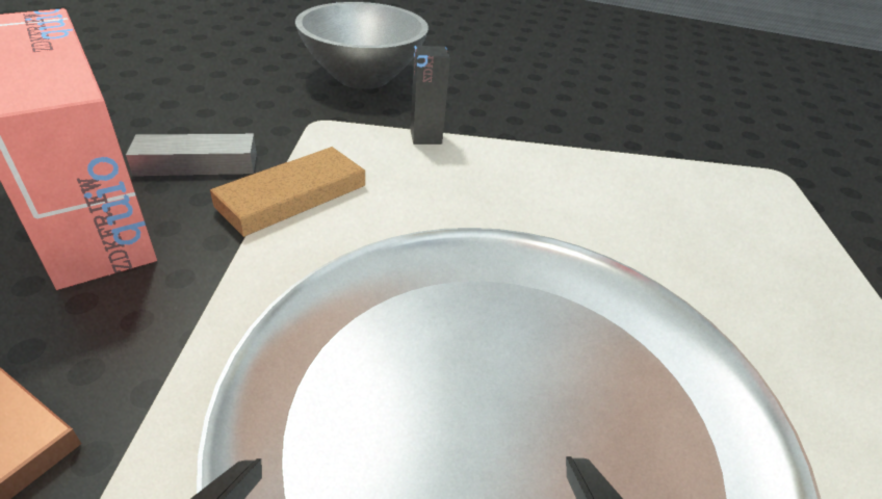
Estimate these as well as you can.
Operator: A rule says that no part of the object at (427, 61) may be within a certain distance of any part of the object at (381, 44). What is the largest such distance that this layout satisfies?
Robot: Approx. 5 centimetres
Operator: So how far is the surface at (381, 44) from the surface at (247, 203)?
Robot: Approx. 23 centimetres
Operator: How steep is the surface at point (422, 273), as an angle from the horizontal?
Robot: Approx. 20 degrees
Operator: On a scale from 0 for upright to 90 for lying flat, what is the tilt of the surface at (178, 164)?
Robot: Approx. 0 degrees
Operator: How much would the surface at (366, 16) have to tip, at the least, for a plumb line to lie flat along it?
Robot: Approx. 23 degrees
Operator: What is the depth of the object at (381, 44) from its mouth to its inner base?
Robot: Approx. 3 centimetres
